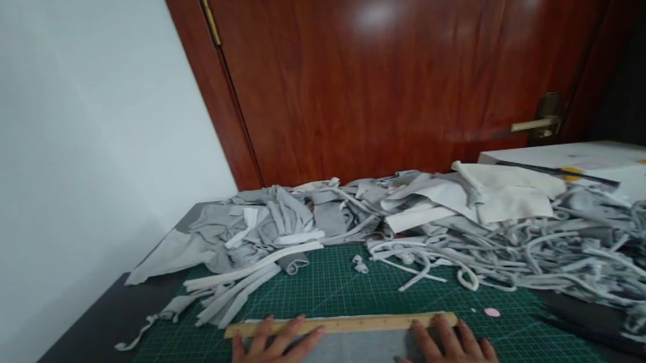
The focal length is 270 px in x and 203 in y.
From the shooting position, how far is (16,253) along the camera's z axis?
78.2 cm

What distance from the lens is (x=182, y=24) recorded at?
0.680 metres

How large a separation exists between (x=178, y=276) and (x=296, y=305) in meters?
0.260

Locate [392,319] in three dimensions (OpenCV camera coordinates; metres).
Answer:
(0.099, 0.264, 0.378)

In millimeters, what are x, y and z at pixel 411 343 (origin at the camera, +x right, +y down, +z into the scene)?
(114, 279, 340)

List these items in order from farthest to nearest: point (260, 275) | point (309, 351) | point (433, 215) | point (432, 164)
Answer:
point (432, 164), point (433, 215), point (260, 275), point (309, 351)

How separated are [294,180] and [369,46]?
1.711 feet

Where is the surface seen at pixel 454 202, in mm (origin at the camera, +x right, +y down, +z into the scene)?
(248, 54, 532)

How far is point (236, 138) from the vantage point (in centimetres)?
82.4

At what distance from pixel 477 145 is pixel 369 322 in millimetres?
766

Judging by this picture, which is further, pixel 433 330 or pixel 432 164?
pixel 432 164

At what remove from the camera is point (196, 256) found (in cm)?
53.3

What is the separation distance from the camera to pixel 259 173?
2.901 feet

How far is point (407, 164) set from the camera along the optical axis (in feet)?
2.998

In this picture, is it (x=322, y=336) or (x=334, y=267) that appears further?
(x=334, y=267)

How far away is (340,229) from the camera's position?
620 mm

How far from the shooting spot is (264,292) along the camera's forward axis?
0.452 m

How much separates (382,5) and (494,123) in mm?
503

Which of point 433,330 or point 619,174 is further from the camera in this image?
point 619,174

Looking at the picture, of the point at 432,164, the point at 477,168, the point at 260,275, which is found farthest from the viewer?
the point at 432,164

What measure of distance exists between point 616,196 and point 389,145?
1.727ft

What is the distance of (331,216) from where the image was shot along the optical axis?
0.642 m

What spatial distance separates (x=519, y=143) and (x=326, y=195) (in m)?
0.645
